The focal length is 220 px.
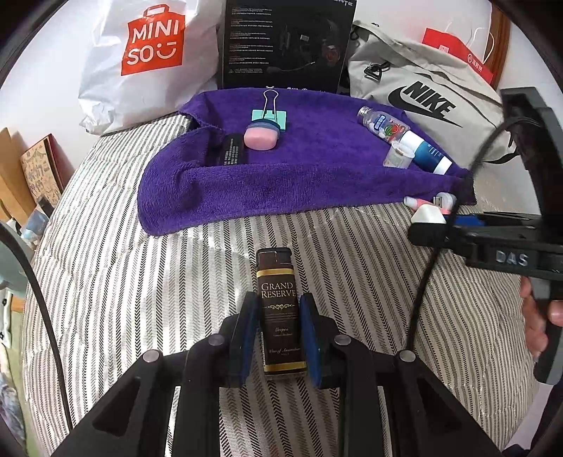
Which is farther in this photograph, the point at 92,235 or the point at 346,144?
the point at 346,144

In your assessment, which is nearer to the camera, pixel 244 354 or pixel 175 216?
pixel 244 354

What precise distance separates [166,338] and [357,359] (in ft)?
0.343

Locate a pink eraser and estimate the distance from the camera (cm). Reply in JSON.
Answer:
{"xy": [261, 137], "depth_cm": 19.5}

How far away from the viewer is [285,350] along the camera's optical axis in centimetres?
10.1

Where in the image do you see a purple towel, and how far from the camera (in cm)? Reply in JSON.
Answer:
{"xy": [317, 176], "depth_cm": 14.7}

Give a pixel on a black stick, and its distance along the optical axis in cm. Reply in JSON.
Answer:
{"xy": [231, 151], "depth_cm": 18.3}

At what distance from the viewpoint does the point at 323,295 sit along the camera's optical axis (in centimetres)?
13.2

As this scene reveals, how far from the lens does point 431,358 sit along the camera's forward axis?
0.106 metres

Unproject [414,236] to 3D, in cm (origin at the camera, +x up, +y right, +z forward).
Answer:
(0.6, 10.7, 14.5)

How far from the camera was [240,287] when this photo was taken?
5.14 inches

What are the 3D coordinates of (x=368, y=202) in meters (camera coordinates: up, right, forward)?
(0.036, 0.080, 0.177)

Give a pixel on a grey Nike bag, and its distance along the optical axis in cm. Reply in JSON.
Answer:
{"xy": [426, 102], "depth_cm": 24.5}

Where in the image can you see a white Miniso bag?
(148,60)

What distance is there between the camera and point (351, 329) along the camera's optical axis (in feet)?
0.391

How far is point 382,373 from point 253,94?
32.7 centimetres

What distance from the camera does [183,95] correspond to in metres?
0.240

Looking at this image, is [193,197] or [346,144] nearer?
[193,197]

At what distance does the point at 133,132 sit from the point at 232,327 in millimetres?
323

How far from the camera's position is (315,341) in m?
0.076

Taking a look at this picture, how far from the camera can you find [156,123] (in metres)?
0.254

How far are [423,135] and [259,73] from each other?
0.922 ft

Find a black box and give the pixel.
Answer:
(285, 42)
